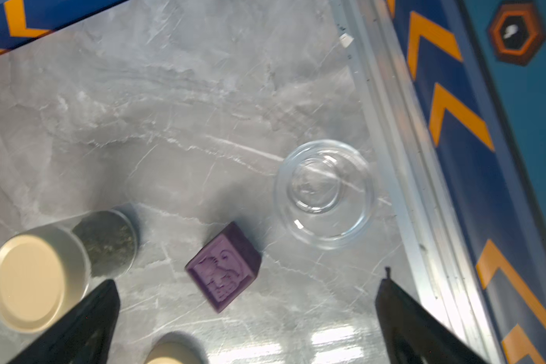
<question>i need the depth for the purple cube @ [222, 269]</question>
<answer>265 mm</answer>
<question>I need to line up with the purple cube @ [222, 269]. How far sideways?</question>
<answer>Left 26 mm</answer>
